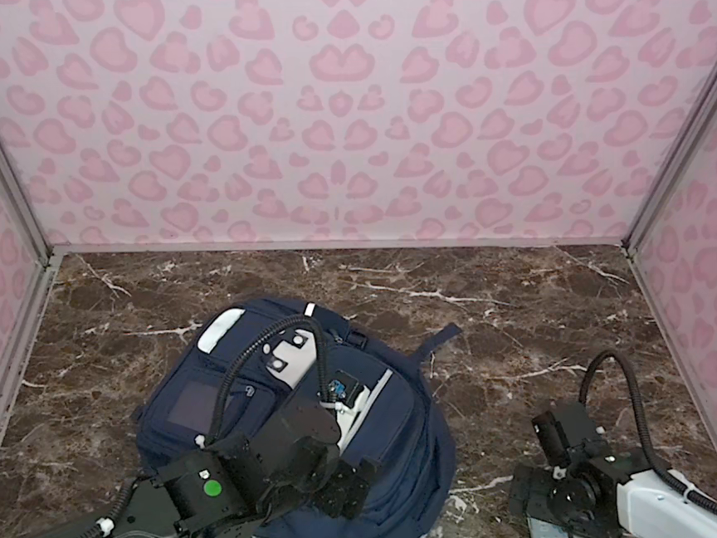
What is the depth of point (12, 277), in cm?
118.5
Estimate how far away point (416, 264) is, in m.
1.205
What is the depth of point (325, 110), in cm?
104.6
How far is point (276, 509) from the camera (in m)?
0.583
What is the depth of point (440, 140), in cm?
109.1
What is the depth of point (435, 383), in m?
1.029
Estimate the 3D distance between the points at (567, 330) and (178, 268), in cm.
72.8
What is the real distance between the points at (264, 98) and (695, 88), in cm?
70.4
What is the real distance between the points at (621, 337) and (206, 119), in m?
0.814
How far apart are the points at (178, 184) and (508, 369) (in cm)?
67.7
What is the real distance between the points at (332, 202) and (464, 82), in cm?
32.3
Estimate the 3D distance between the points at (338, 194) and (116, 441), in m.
0.588
